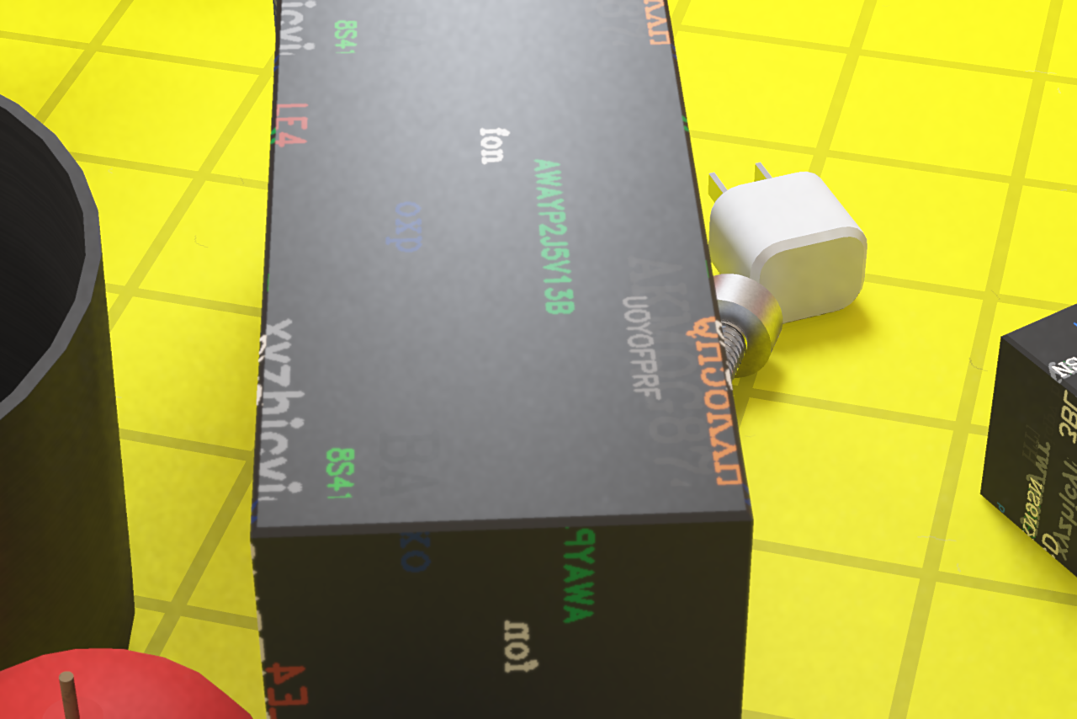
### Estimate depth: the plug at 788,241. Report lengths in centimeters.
Approx. 64.4 cm.

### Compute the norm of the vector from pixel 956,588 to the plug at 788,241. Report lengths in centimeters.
Approx. 10.1 cm.

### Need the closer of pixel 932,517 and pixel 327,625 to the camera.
Pixel 327,625.

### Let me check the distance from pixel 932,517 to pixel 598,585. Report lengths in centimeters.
Approx. 32.0 cm.

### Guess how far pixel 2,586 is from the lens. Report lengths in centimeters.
Approx. 50.4 cm.

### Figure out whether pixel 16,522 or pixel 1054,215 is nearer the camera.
Pixel 16,522.

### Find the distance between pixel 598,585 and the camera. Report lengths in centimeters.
Approx. 29.6 cm.

